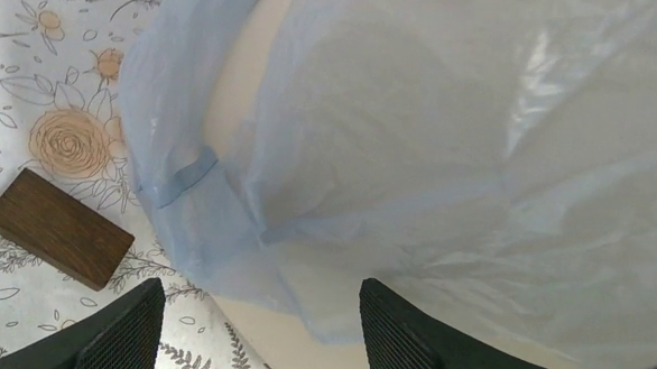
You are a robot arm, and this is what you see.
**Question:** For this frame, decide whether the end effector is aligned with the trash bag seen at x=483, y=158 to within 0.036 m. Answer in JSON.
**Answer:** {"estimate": false}

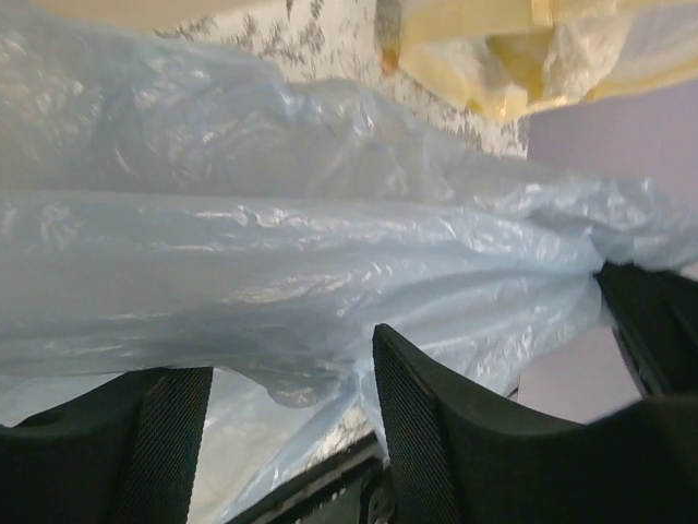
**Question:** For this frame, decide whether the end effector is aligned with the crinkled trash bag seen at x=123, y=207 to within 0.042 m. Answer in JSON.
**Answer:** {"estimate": false}

